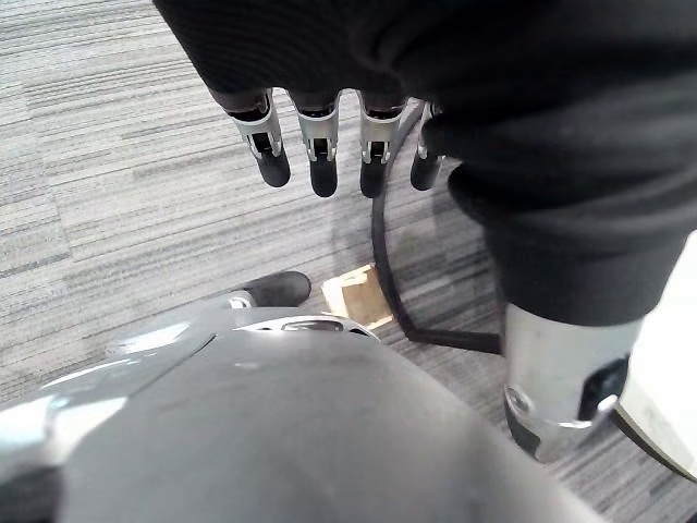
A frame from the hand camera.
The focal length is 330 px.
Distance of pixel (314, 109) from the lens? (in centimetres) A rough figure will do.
About 13 cm from the camera.
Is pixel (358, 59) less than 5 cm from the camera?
No
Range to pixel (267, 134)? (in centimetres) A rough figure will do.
It's about 14 cm away.
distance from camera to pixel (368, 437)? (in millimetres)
89 mm or so.
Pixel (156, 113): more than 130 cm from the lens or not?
No
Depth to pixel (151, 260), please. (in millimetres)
Maybe 506 mm.
